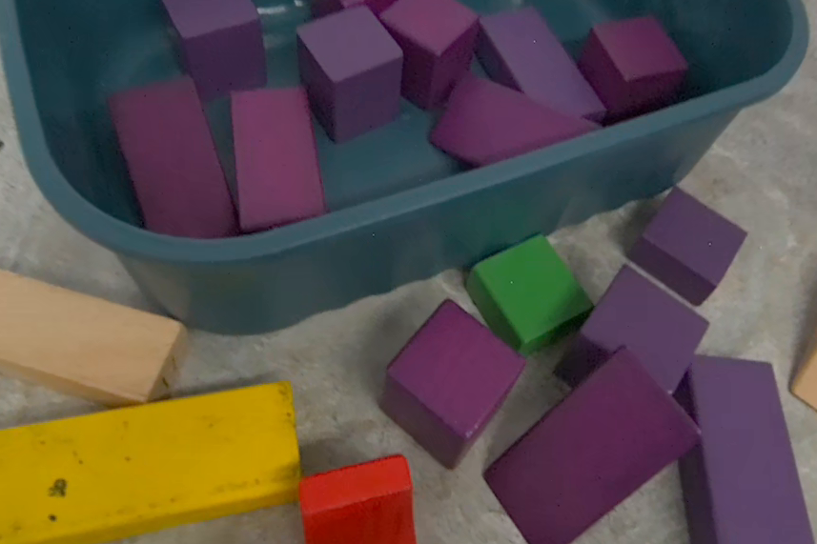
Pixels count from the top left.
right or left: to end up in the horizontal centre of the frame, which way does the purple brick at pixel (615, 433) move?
left

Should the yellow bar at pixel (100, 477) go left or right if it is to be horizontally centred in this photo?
right

